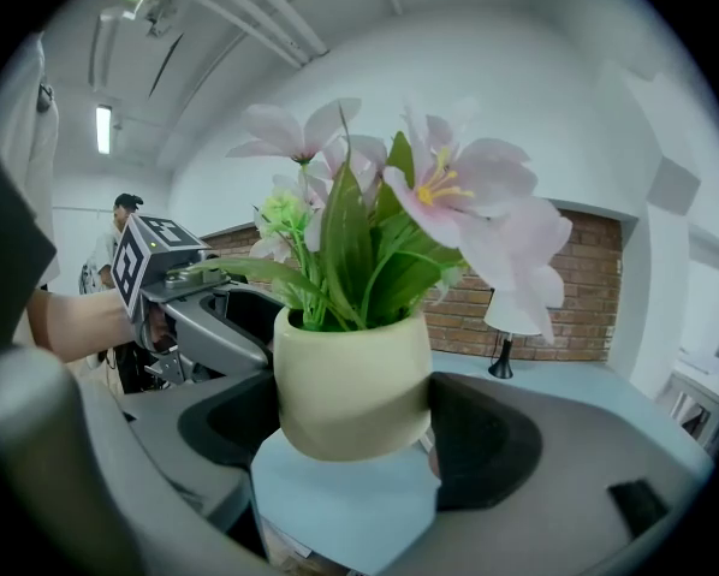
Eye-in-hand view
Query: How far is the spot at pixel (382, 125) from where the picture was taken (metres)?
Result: Approximately 0.636 metres
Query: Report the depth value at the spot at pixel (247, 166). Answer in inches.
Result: Approximately 41.2 inches
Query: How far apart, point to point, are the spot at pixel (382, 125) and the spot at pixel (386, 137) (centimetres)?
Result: Approximately 7.6 centimetres
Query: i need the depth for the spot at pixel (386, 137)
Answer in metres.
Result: Approximately 0.638 metres
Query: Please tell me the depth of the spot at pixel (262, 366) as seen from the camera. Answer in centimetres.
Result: Approximately 8.8 centimetres
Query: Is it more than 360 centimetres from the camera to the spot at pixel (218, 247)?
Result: No
